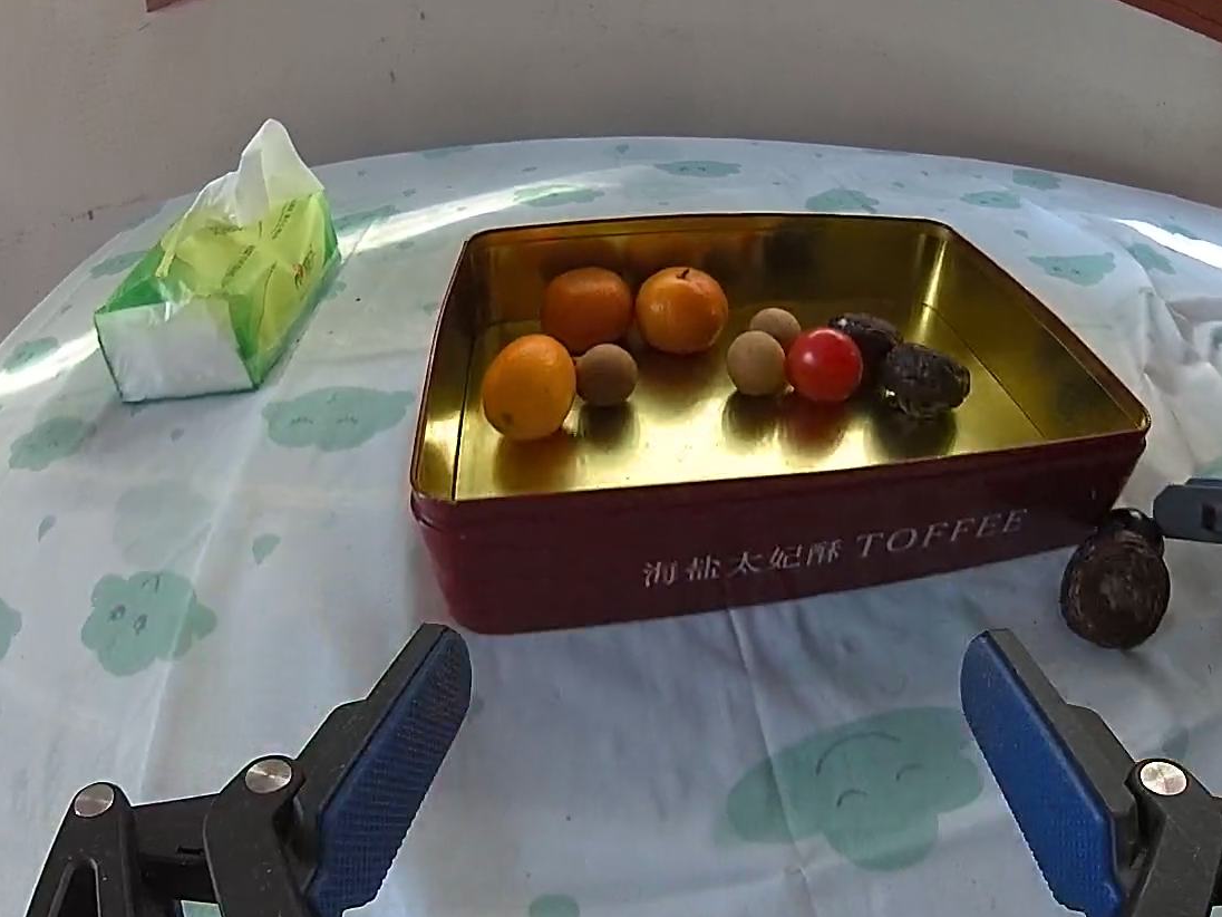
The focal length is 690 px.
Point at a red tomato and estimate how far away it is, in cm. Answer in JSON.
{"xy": [825, 364], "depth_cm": 26.7}
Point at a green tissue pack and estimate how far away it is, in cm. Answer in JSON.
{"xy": [221, 302], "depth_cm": 24.2}
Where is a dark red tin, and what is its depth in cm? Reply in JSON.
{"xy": [778, 548], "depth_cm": 18.5}
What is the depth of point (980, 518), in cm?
19.7
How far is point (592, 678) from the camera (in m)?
0.178
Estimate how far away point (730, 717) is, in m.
0.171
